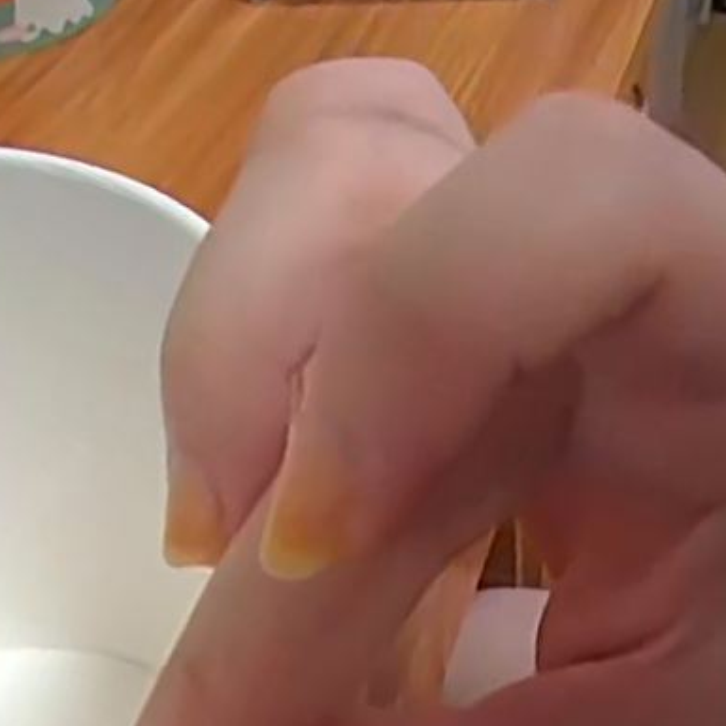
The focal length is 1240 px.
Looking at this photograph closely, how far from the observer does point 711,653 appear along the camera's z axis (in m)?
0.144

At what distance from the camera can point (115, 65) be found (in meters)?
0.541

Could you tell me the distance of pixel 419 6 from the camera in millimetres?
547

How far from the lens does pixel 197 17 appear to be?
56.3 cm

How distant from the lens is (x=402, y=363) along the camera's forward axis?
0.102 m

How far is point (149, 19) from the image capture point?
0.570 metres

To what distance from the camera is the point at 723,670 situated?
0.145 m

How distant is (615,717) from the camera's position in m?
0.141

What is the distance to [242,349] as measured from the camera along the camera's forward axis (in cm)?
13.5
